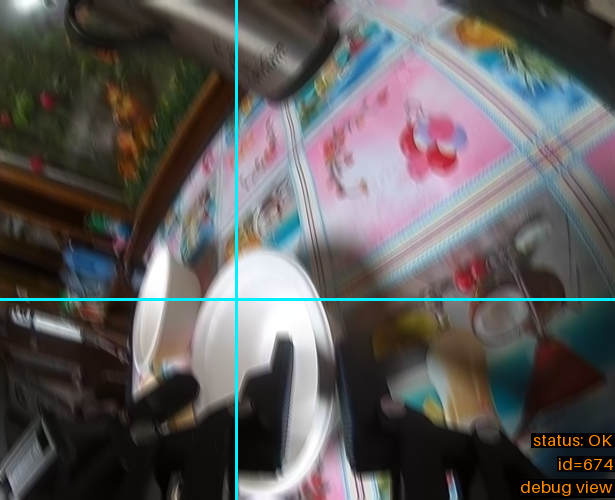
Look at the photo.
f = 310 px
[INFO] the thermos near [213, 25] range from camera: 0.234 metres
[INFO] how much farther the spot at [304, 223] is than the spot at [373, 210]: 0.050 metres
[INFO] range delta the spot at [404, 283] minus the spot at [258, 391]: 0.061 metres
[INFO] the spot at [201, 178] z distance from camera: 0.491 metres
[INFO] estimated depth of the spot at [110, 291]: 1.649 metres
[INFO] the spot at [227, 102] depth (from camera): 1.068 metres
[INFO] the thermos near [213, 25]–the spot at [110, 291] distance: 1.862 metres
